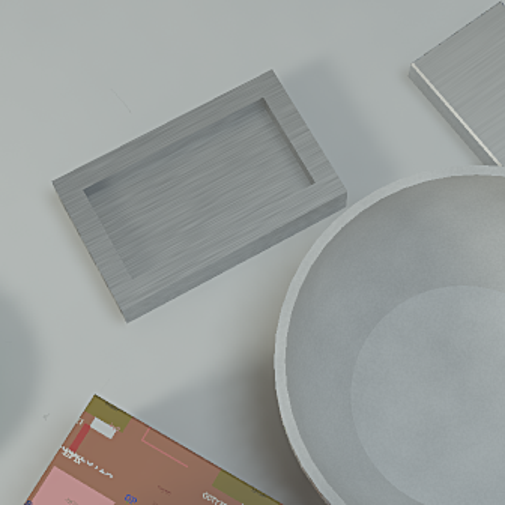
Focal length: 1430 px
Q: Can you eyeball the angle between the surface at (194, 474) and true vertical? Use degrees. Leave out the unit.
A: 90
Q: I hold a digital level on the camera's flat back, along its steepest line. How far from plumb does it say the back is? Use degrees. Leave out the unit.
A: 71
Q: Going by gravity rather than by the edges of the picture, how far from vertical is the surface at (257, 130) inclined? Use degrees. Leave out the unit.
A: 90
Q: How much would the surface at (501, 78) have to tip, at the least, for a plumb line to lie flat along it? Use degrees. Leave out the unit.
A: 90
